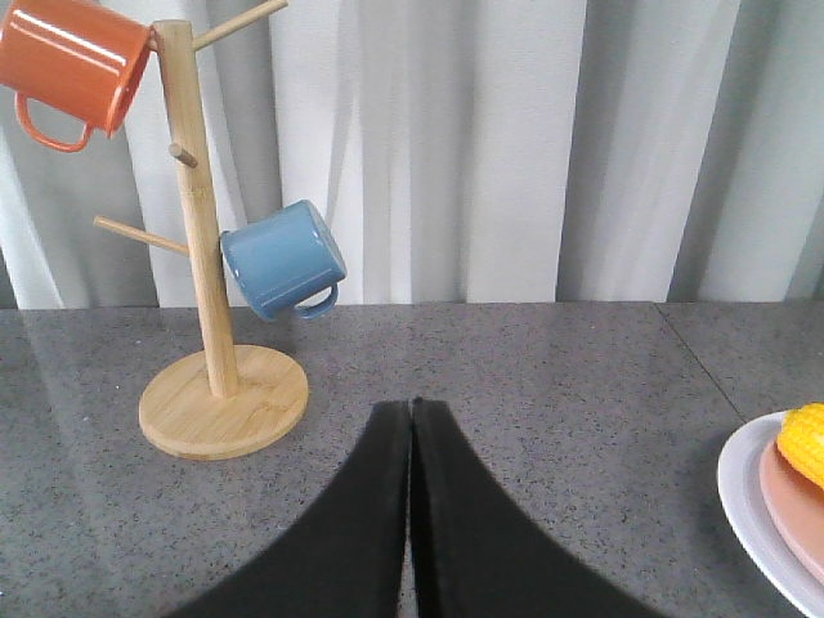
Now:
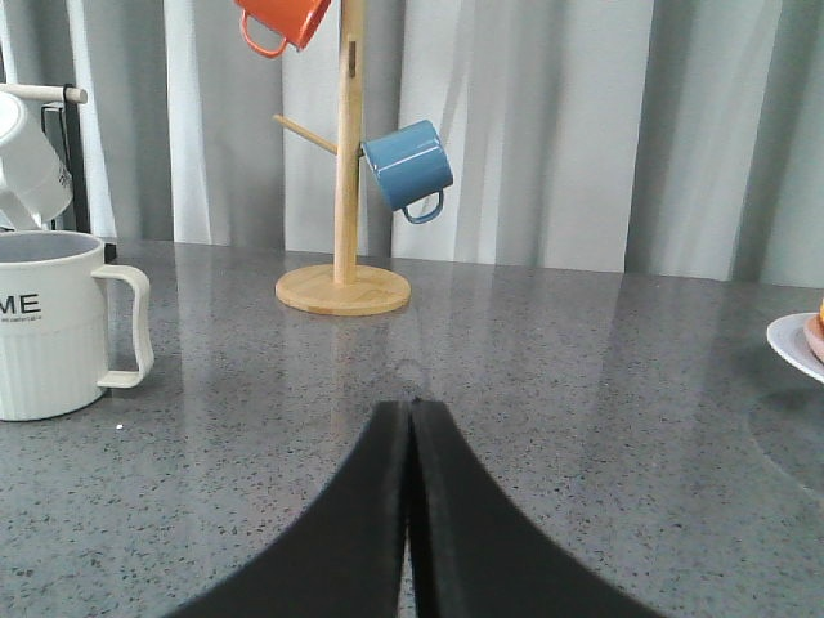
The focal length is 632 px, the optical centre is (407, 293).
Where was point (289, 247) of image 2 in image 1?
[163, 303]
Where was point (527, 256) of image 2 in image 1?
[447, 288]
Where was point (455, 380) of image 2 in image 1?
hidden
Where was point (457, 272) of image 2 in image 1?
[367, 329]
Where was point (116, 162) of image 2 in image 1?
out of view
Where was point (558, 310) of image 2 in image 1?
[482, 400]
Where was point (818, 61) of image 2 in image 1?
[780, 54]
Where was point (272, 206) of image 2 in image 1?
[135, 251]
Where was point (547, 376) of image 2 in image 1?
hidden
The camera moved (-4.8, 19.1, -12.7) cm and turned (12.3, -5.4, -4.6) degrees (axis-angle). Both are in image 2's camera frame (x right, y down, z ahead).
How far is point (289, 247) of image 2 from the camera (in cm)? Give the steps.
Match in image 1: (163, 303)
Lens distortion: small
With the camera's turn undone = (163, 303) rotated by (-12.3, 5.4, 4.6) degrees = (219, 421)
Shift in y = 421 - 247 = 174 px
Pixels from centre = 421 - 293 = 128 px
Depth = (focal length * move down - pixels from centre * move ahead) / shift = (632 * 19.1 - 128 * (-12.7)) / 174 = (12071.2 - (-1625.6)) / 174 = 13696.8 / 174 = 78.7 cm
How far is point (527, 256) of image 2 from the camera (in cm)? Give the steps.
Match in image 1: (447, 288)
Lens distortion: small
With the camera's turn undone = (447, 288) rotated by (-12.3, 5.4, 4.6) degrees = (504, 432)
Shift in y = 432 - 256 = 176 px
Pixels from centre = 432 - 293 = 139 px
Depth = (focal length * move down - pixels from centre * move ahead) / shift = (632 * 19.1 - 139 * (-12.7)) / 176 = (12071.2 - (-1765.3)) / 176 = 13836.5 / 176 = 78.6 cm
